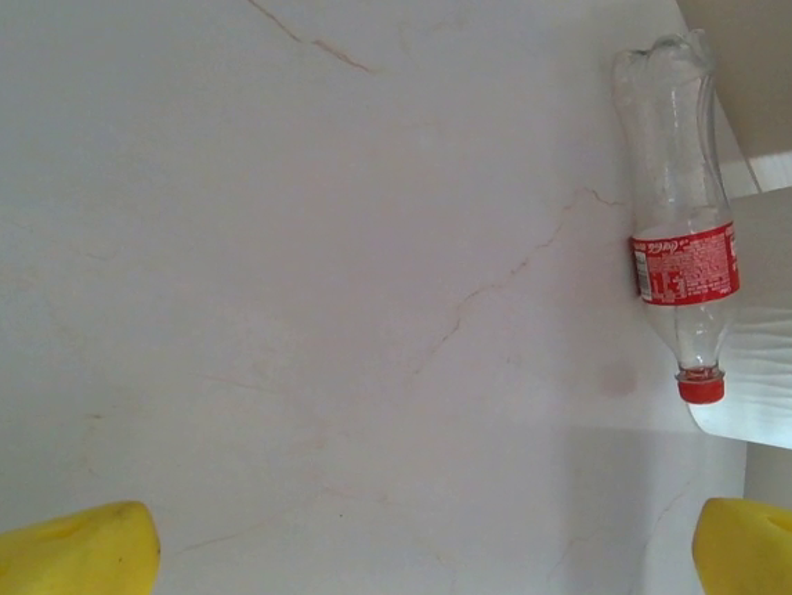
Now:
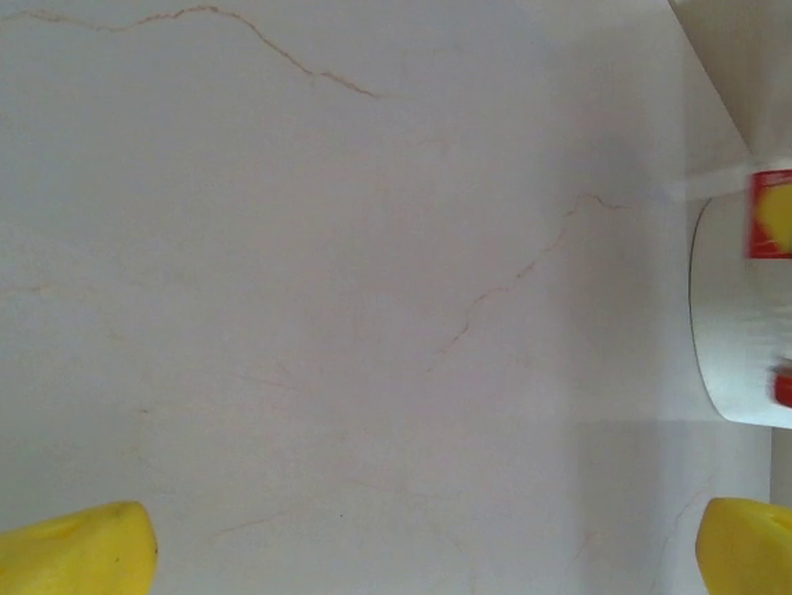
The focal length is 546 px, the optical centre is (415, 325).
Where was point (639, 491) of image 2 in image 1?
[621, 497]
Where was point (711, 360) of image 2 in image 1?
hidden
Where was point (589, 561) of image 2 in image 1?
[570, 569]
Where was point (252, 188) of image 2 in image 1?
[229, 166]
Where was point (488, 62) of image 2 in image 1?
[490, 43]
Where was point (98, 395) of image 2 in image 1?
[41, 397]
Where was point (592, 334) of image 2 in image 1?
[583, 335]
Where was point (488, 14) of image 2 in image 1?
out of view
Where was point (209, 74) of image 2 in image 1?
[183, 32]
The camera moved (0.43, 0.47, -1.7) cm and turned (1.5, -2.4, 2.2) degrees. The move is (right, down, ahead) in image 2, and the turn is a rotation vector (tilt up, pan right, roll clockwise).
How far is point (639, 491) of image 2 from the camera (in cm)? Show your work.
Match in image 1: (621, 497)
Lens distortion: small
Without the rotation = (621, 497) rotated by (-1.5, 2.4, -2.2) degrees = (656, 507)
Parallax in x = 656 − 639 = 17 px
Pixels from centre = 656 − 415 = 241 px
Depth = (focal length × move right − pixels from centre × move ahead) ÷ parallax = (546 × 0.43 − 241 × (-1.7)) ÷ 17 = (234.78 − (-409.7)) ÷ 17 = 644.48 ÷ 17 = 37.9 cm
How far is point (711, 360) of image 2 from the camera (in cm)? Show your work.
Match in image 1: hidden, so can't triangulate
Depth by eye ≈ 45.9 cm
